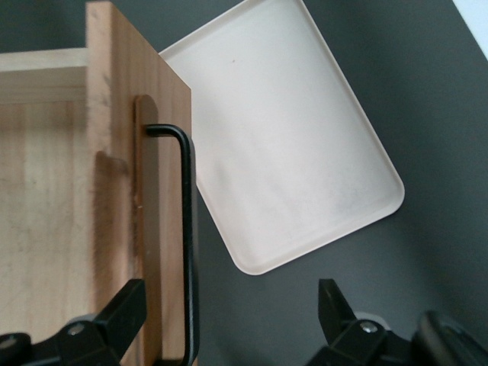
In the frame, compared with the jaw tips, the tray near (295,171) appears higher.
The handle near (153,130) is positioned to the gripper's left.
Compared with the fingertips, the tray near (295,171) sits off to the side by 8.0 centimetres right.
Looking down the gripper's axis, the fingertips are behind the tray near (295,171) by 29.3 centimetres.
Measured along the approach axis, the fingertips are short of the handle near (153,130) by 3.8 centimetres.
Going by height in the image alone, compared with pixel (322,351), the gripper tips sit higher.
